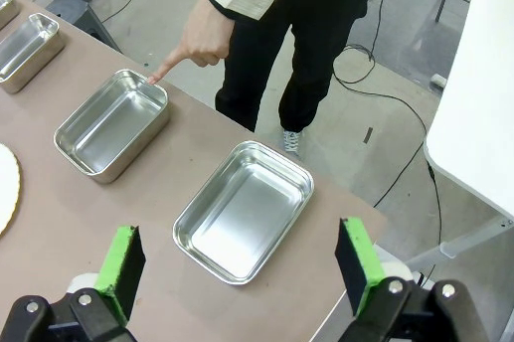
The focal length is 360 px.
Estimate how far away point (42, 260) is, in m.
0.50
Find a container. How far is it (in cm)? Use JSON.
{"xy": [233, 225], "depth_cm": 51.0}
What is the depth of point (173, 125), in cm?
60.4
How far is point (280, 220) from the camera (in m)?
0.51
